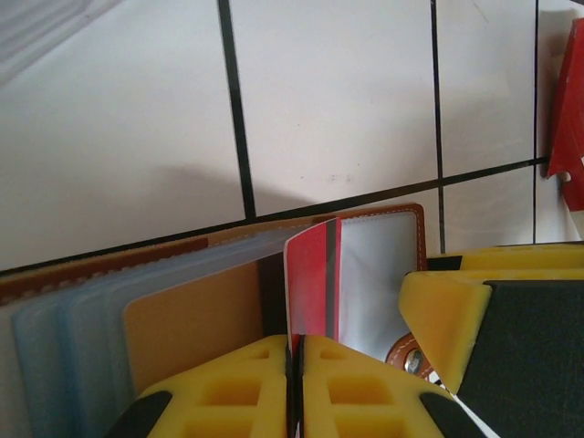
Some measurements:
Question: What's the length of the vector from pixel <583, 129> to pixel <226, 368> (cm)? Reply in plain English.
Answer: The vector from pixel <583, 129> to pixel <226, 368> has a length of 26.9 cm.

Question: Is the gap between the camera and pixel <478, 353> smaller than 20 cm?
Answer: yes

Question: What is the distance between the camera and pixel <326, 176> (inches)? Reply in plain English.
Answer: Measured from the camera, pixel <326, 176> is 5.0 in away.

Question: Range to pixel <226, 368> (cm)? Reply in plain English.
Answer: The camera is separated from pixel <226, 368> by 7.3 cm.

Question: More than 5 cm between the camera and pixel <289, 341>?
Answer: yes

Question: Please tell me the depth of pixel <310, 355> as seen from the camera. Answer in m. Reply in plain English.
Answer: In camera coordinates, pixel <310, 355> has a depth of 0.078 m.

